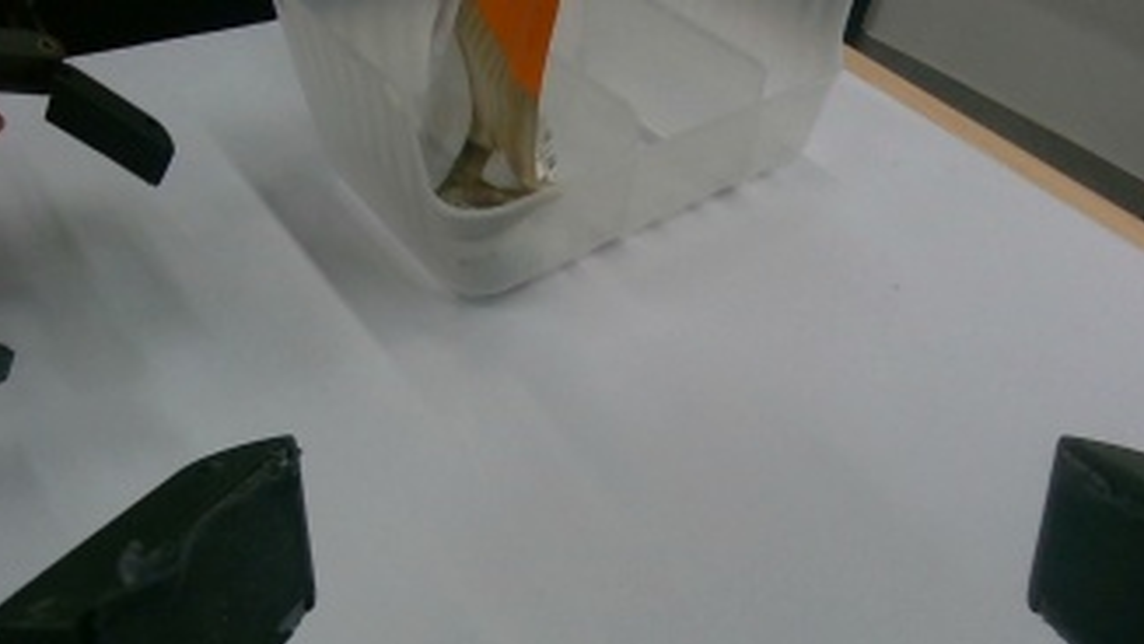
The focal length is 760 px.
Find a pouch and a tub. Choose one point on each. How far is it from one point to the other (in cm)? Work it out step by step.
Pouch: pixel (509, 68), depth ≈ 23.9 cm
Tub: pixel (599, 120), depth ≈ 33.9 cm
Offset across the image ≈ 3.7 cm
Depth offset = 33.9 - 23.9 = 10.0 cm
Straight-line distance = sqrt(offset across the image^2 + depth offset^2) = sqrt(3.7^2 + 10.0^2) = 10.7 cm
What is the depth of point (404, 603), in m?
0.234
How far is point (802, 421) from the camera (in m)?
0.289
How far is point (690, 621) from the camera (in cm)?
23.6
